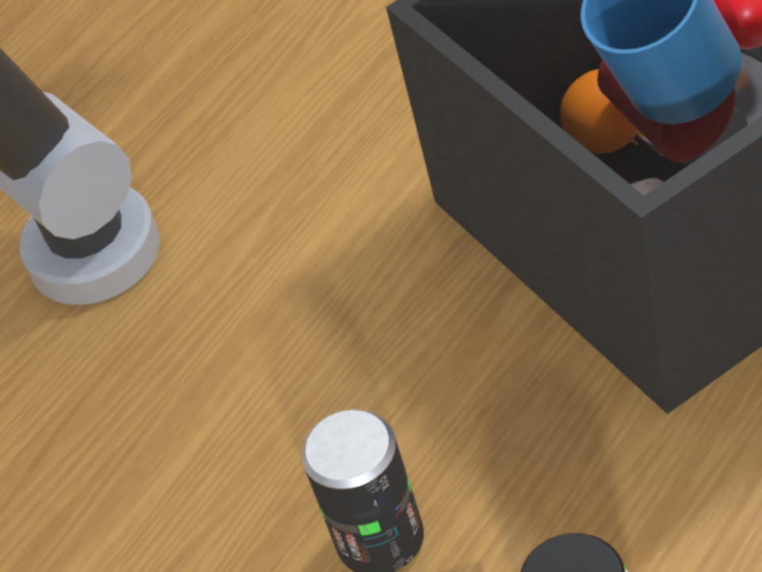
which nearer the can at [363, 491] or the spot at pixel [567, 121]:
can at [363, 491]
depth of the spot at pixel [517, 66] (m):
1.54
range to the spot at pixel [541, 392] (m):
1.45
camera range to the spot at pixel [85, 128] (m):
1.52
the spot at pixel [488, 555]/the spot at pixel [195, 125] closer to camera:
spot at pixel [488, 555]
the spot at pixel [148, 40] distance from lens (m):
1.81
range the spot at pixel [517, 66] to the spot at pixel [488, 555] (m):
0.41
